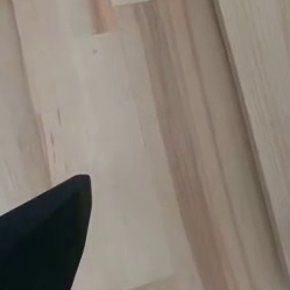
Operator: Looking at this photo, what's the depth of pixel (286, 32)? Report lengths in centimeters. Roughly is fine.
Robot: ~34 cm
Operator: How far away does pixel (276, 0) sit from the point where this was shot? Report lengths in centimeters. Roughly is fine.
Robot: ~34 cm
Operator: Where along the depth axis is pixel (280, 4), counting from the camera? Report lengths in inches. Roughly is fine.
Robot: ~14 in
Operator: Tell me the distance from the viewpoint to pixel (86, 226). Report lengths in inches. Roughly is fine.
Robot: ~4 in
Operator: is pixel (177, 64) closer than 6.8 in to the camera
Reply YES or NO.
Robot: NO
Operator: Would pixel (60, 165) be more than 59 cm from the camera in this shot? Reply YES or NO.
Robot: NO
